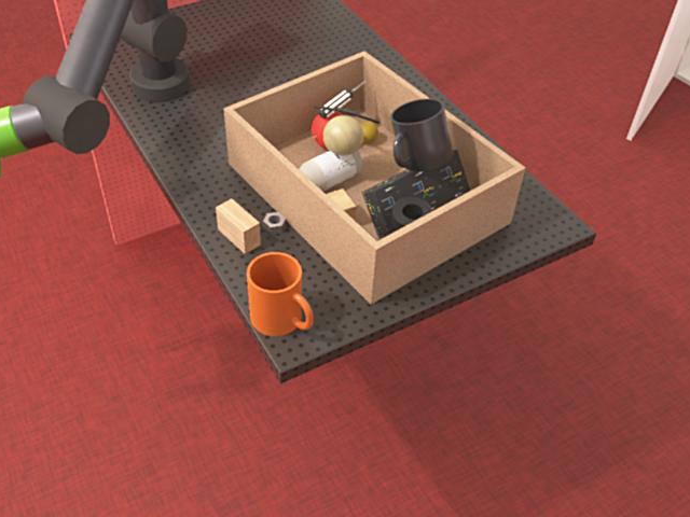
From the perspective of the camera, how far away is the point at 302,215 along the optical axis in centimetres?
126.0

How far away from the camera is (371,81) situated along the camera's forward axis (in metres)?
1.460

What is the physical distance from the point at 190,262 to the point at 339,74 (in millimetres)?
861

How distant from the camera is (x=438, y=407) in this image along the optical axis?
1837mm

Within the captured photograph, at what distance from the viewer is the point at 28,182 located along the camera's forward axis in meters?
2.306

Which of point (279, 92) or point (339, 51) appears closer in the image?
point (279, 92)

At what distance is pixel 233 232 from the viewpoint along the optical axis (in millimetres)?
1256

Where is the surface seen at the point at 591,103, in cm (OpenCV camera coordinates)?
(81.6, -51.3, 266.6)

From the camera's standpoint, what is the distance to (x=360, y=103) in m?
1.521

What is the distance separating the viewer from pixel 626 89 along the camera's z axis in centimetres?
272.8

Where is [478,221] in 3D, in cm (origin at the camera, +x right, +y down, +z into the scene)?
(20.9, -5.8, 125.6)

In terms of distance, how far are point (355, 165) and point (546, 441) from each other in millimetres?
832

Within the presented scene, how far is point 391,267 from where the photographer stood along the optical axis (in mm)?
1174

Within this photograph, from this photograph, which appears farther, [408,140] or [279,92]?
[279,92]

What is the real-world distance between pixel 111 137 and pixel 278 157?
821 mm

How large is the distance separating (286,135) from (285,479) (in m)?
0.742

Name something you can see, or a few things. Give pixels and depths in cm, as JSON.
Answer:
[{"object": "screwdriver", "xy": [339, 101], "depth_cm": 139.5}, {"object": "block", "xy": [238, 225], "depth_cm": 123.6}, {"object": "mug", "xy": [421, 137], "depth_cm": 122.7}]

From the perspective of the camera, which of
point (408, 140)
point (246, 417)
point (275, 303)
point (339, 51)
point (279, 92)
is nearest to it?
point (275, 303)
